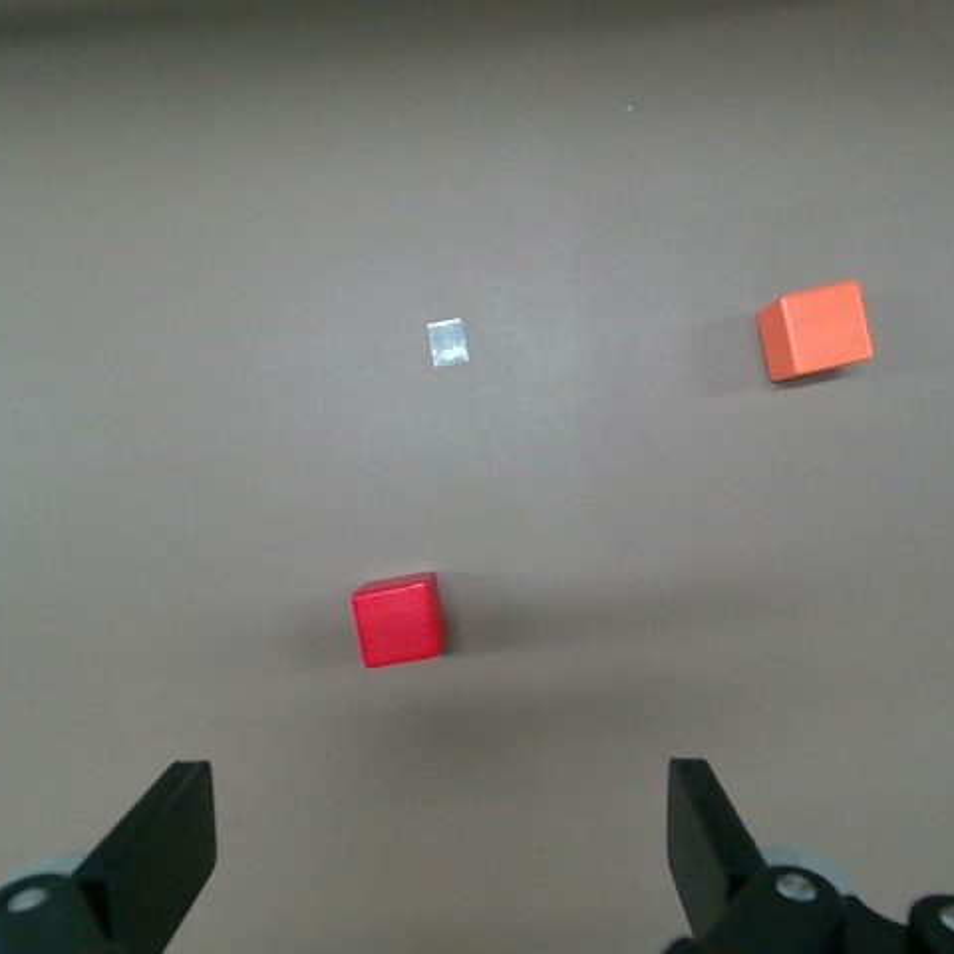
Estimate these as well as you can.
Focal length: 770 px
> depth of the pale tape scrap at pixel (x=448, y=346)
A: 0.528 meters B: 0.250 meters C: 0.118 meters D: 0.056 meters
A
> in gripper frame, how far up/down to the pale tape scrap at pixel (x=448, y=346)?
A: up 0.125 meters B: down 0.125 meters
A
